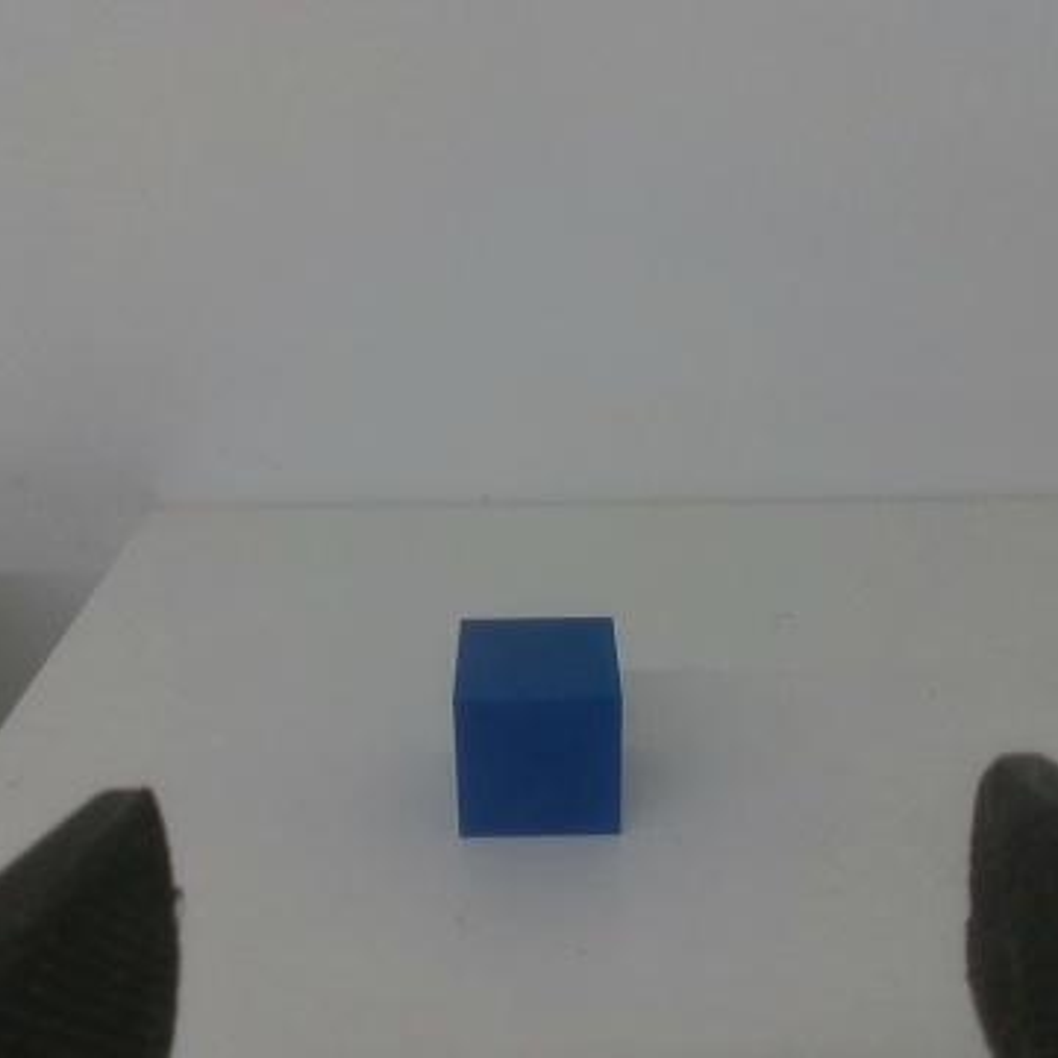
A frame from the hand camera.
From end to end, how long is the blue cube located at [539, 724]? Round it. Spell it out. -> three inches
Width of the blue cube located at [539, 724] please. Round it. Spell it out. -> two inches
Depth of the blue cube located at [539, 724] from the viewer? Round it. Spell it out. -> sixteen inches
